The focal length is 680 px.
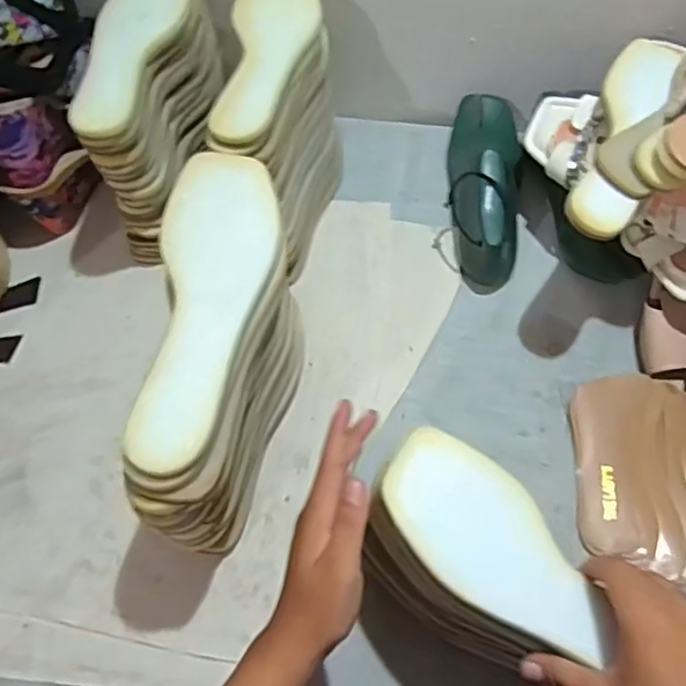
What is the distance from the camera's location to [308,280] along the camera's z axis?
0.70 m

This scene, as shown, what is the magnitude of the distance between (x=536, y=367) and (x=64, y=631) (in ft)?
1.51

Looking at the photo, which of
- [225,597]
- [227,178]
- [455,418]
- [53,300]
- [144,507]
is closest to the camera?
[144,507]

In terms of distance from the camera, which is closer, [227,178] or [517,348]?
[227,178]

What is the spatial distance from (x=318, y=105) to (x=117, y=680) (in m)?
0.53

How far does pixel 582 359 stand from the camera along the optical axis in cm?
65.9

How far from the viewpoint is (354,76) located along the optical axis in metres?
0.77

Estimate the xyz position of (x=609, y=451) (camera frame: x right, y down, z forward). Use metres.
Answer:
(0.235, 0.094, 0.595)

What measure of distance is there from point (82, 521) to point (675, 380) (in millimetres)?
534

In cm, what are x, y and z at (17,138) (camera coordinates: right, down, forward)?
(-30.1, -19.2, 63.8)

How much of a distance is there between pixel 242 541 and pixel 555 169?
0.44 metres

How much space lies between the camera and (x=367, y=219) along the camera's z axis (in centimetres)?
73.2

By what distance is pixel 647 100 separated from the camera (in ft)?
1.93

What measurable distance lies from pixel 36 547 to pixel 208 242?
0.31m

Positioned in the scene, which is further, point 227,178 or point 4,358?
point 4,358

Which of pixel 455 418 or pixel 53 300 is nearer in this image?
pixel 455 418

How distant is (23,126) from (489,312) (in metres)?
0.48

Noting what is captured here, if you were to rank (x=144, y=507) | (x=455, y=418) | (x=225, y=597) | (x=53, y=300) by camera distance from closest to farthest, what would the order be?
(x=144, y=507), (x=225, y=597), (x=455, y=418), (x=53, y=300)

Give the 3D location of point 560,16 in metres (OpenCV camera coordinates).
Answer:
(0.221, -0.332, 0.651)

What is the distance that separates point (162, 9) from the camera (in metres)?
0.63

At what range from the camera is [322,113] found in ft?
2.27

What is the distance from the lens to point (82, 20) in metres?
0.71

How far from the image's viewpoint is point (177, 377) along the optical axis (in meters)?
0.43
